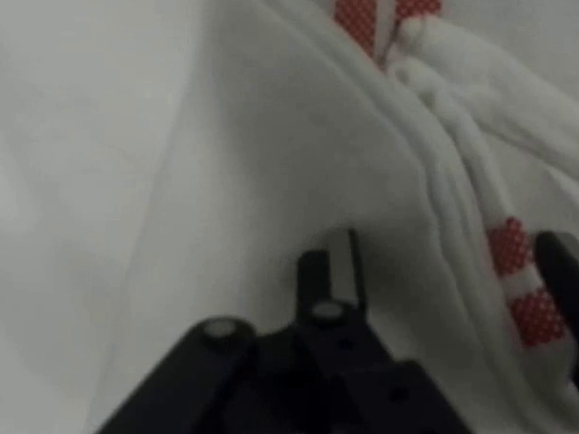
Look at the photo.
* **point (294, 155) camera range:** 175 mm
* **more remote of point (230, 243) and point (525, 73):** Point (230, 243)
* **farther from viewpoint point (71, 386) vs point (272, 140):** Point (71, 386)
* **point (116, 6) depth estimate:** 168 mm
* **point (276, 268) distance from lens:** 185 mm
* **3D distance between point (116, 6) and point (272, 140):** 49 mm
